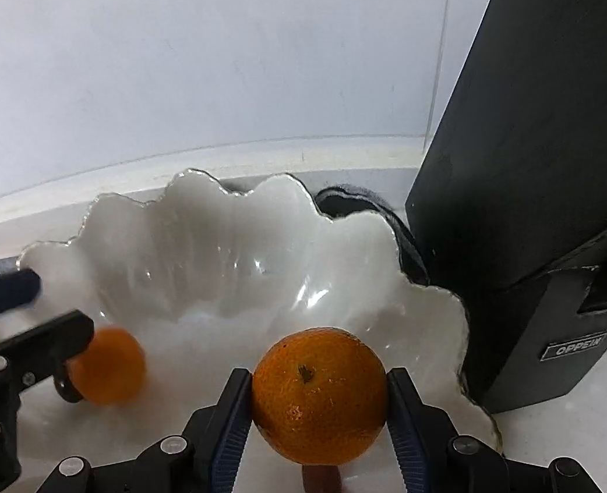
Does the gap between the lens and the red fruit at pixel (x=323, y=485) exceed 8 cm?

Yes

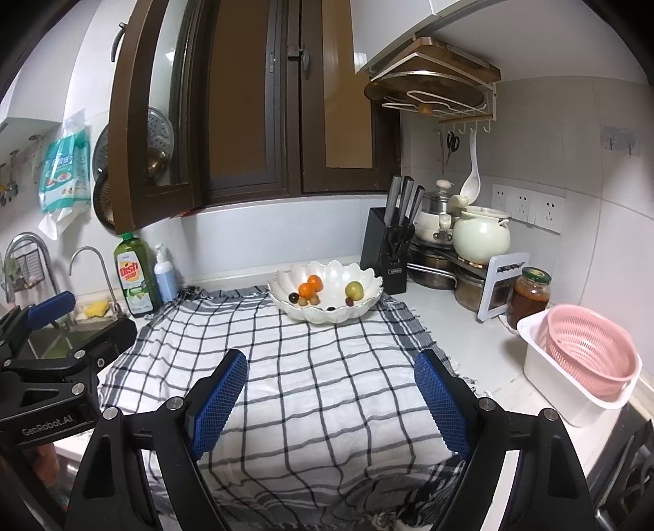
Does the gap between the lens and the checked cloth at pixel (x=310, y=379) exceed 100 cm?

No

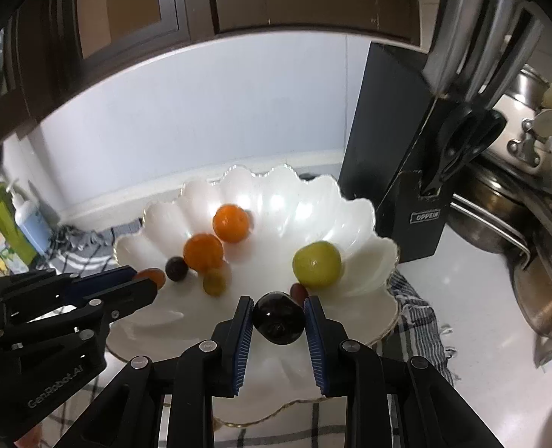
Does the gap between the lens and the bowl at pixel (x=369, y=221) exceed 40 cm?

No

